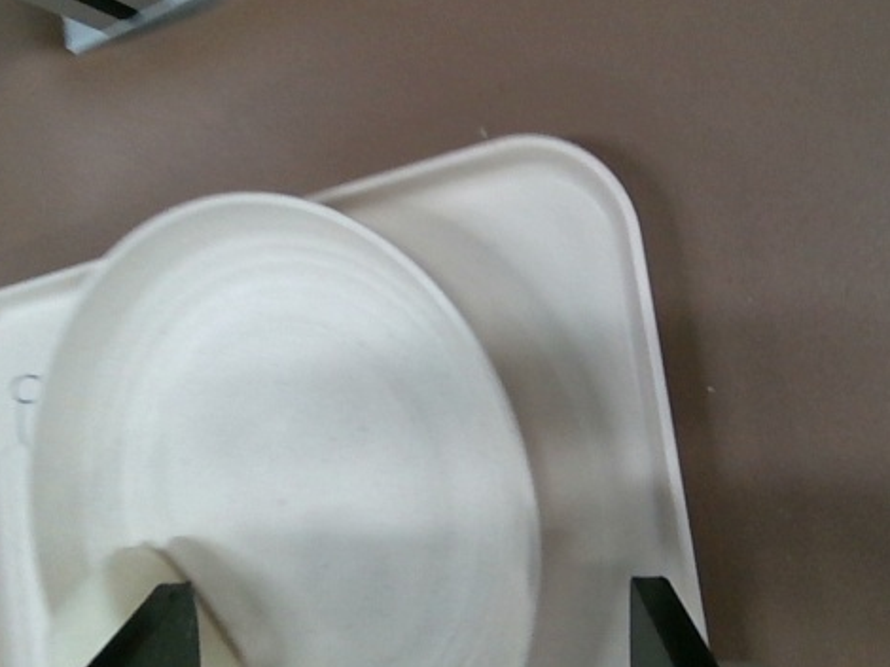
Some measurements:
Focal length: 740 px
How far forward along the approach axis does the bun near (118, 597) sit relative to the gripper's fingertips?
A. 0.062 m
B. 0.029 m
A.
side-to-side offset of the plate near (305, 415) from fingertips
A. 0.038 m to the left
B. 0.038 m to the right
A.
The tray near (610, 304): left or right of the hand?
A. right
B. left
A.
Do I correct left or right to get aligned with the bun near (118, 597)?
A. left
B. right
A.
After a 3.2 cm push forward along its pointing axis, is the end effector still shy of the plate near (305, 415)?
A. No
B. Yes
B.
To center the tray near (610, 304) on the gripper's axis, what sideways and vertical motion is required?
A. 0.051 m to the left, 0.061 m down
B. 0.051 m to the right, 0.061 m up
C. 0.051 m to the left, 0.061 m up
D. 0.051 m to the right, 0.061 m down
B.
